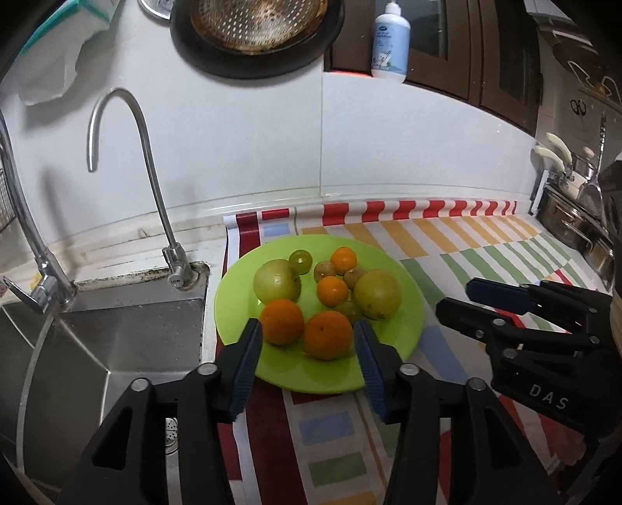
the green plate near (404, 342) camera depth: 0.20 metres
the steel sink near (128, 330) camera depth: 0.24 metres
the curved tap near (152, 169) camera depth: 0.20 metres
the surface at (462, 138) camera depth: 0.35 metres
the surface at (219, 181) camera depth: 0.33 metres
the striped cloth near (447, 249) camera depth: 0.34 metres
